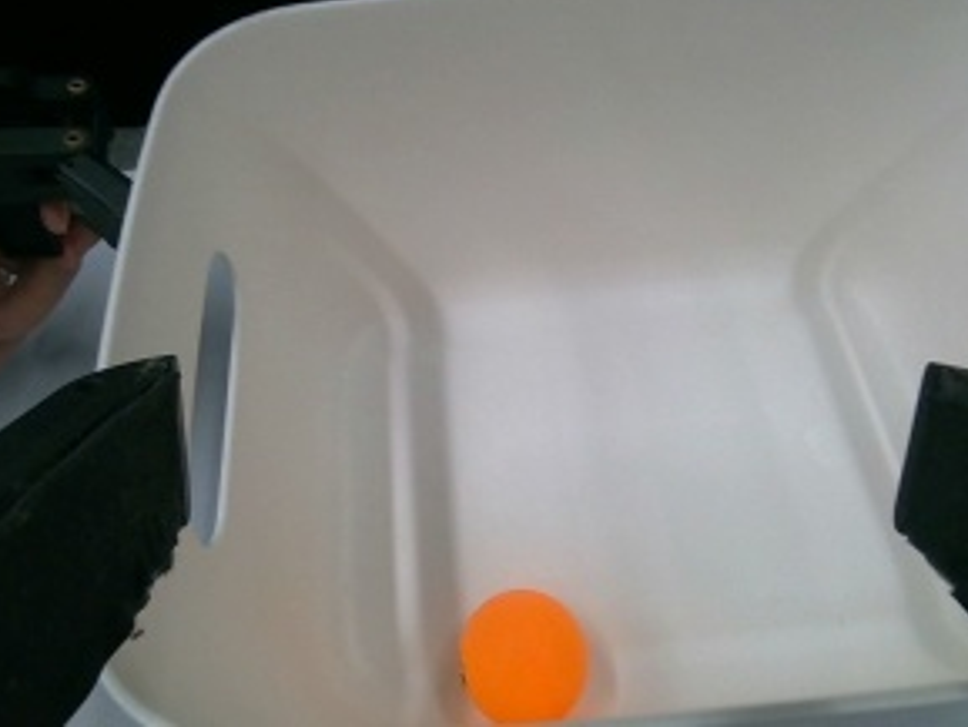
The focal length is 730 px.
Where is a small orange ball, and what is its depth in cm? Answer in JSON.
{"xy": [520, 641], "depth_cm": 23.9}
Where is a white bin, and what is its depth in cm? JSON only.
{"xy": [614, 212], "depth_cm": 28.6}
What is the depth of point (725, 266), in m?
0.317
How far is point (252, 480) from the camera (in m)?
0.211
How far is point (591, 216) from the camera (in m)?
0.286
